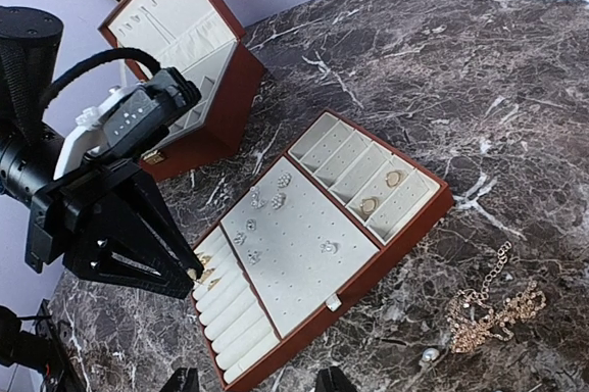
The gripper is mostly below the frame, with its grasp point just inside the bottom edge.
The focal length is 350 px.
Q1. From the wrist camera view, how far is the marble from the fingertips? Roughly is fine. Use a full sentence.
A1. From the end effector fingertips to the marble it is 0.31 metres.

